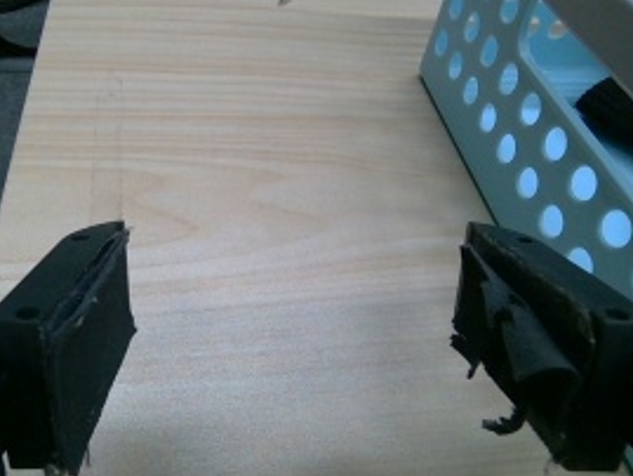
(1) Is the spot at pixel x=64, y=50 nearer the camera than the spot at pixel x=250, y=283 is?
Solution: no
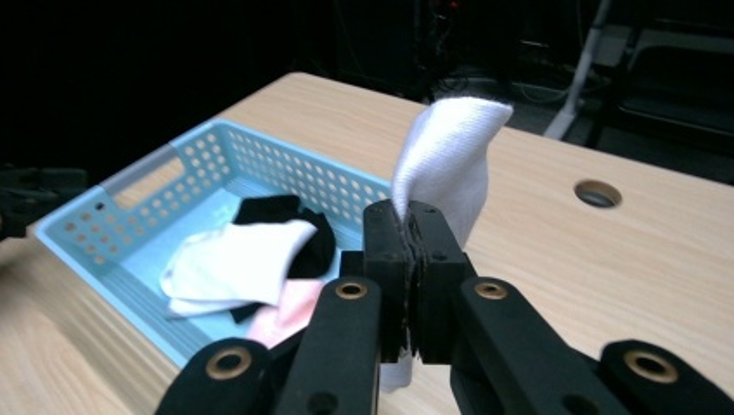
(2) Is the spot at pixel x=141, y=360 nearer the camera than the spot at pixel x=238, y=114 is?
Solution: yes
